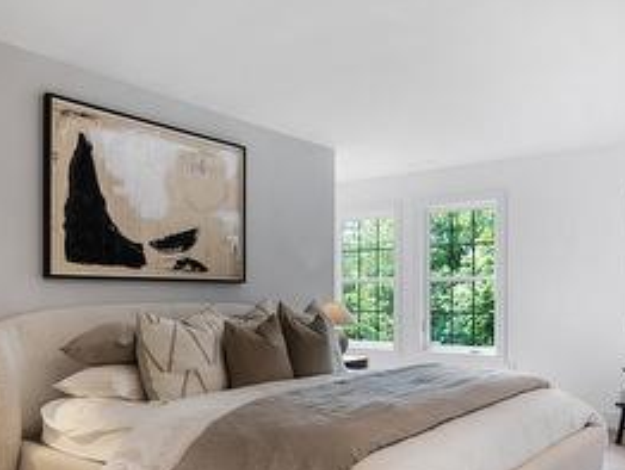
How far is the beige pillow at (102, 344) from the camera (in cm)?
304.5
